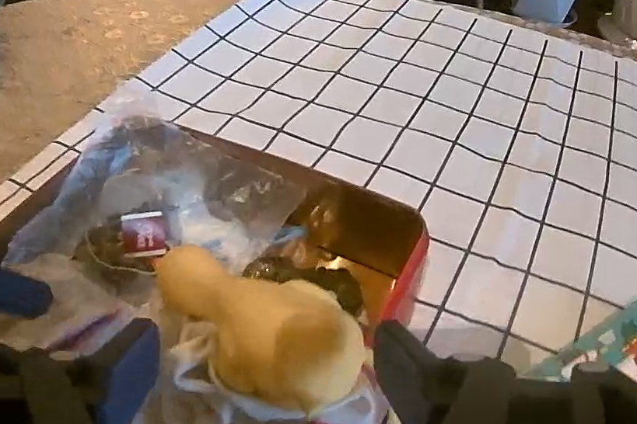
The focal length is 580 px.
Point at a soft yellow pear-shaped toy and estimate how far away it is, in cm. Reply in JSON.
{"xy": [288, 345], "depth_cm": 18.1}
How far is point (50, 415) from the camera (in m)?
0.073
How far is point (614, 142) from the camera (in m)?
0.398
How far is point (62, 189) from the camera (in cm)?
28.9
